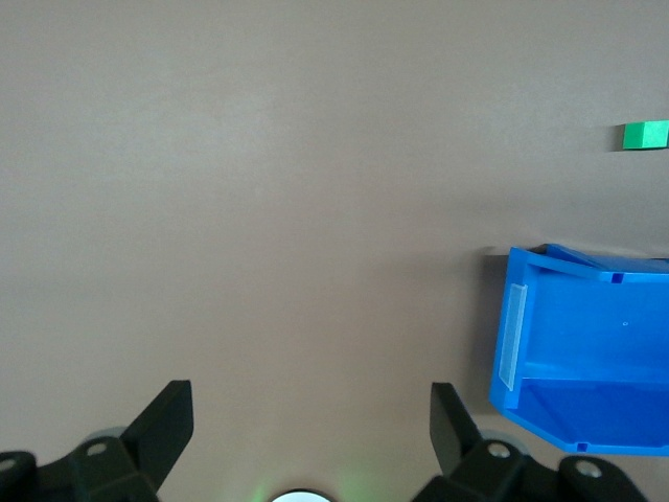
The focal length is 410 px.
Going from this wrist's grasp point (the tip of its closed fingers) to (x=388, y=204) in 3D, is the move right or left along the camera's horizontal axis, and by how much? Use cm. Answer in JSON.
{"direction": "right", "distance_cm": 8.3}

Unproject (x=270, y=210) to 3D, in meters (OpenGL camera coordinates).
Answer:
(-0.098, 0.065, -0.591)

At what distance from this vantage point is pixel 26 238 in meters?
0.610

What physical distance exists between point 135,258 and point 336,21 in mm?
445

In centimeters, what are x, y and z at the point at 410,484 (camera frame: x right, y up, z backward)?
(12.4, -39.1, -68.7)

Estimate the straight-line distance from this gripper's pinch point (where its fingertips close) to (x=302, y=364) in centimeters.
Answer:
49.2

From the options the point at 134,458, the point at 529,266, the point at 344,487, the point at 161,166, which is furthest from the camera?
the point at 344,487

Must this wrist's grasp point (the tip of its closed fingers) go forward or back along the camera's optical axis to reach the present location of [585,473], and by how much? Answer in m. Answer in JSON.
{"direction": "back", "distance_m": 0.069}

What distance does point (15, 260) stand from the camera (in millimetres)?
618

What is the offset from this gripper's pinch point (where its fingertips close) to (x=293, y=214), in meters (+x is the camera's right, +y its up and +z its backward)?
(-0.054, 0.121, -0.427)

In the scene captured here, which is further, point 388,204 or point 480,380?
point 480,380

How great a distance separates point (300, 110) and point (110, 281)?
389 millimetres

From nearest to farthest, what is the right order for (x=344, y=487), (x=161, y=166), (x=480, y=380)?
(x=161, y=166)
(x=480, y=380)
(x=344, y=487)

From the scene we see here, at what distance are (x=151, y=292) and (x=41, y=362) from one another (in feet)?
0.751

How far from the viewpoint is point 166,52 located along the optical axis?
0.547 m

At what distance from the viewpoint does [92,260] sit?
2.016ft

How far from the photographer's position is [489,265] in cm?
60.0

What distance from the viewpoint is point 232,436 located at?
2.208 ft

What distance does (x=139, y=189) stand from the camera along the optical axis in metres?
0.589

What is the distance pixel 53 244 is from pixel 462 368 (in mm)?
659

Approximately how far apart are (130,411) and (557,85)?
81.8 cm

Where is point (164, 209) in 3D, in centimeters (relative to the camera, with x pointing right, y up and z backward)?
(-25.5, 6.7, -59.5)

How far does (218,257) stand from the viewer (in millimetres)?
608

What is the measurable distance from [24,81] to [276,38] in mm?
358

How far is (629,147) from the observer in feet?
1.793

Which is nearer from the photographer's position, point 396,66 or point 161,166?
point 396,66
